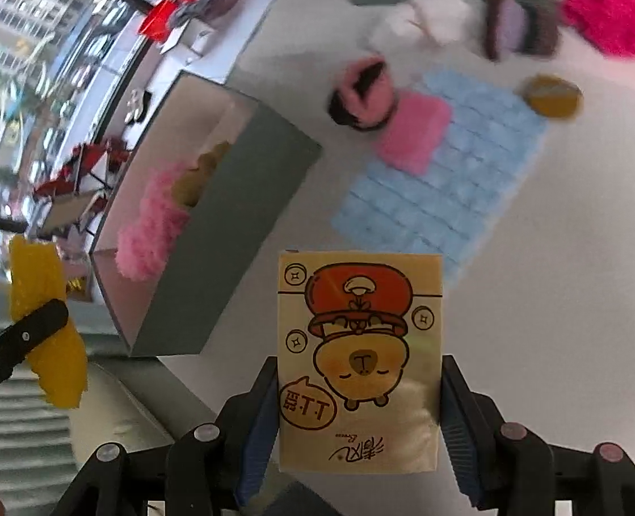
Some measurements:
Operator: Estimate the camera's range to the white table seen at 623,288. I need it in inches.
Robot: 7.0 in or so.
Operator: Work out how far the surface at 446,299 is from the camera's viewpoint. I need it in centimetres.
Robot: The camera is 25.0 cm from the surface at 446,299.
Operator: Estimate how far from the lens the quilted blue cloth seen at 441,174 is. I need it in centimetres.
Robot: It's roughly 26.6 cm from the lens.
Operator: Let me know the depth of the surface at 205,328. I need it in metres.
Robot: About 0.366 m.
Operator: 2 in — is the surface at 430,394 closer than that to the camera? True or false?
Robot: false
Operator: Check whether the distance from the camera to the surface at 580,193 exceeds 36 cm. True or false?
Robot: false
